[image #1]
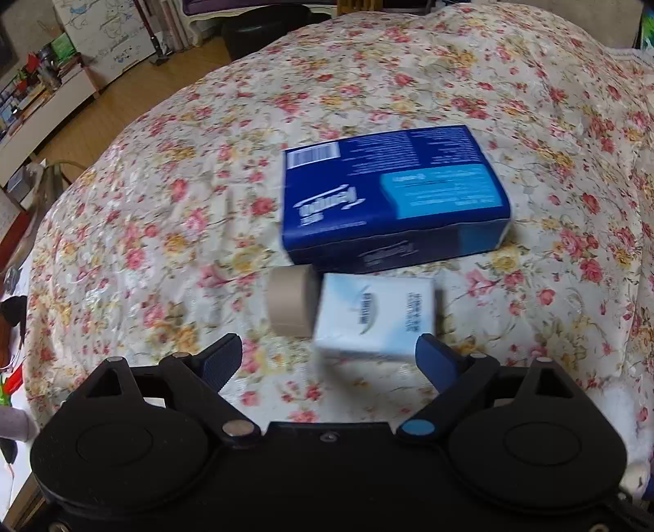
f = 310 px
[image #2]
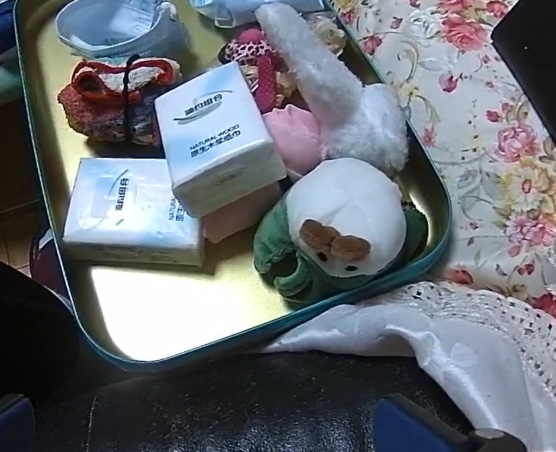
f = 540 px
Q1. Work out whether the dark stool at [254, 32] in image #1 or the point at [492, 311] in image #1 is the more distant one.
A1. The dark stool at [254, 32] in image #1, it's more distant.

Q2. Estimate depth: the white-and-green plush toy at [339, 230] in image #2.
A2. 223 mm or so.

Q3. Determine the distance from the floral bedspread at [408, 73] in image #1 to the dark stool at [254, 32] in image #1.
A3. Somewhere around 887 mm.

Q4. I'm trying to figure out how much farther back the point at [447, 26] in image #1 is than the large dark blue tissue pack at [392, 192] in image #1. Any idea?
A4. Estimated 159 mm.

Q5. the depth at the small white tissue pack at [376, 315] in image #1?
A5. Its depth is about 175 mm.

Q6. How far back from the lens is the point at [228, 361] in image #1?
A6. About 118 mm from the camera.

